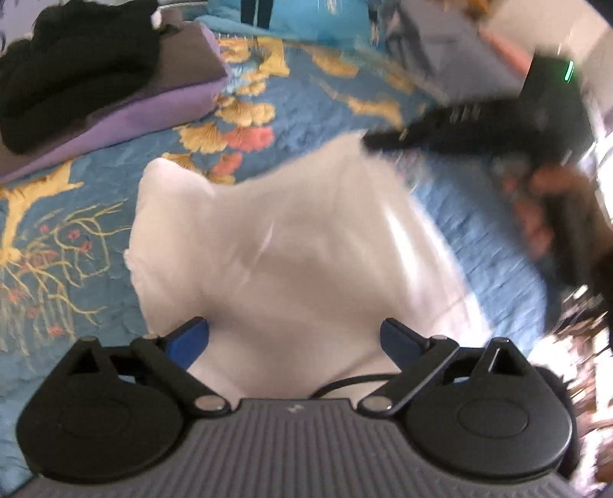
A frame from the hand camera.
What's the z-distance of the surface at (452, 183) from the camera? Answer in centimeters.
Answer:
roughly 33.4 centimeters
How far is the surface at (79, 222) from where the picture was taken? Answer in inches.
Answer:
roughly 7.1 inches
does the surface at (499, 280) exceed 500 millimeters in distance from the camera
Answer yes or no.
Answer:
no
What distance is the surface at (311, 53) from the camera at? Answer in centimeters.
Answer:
roughly 38.6 centimeters
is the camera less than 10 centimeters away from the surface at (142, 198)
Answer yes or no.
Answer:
no
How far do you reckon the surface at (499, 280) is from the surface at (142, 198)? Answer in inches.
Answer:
roughly 14.8 inches
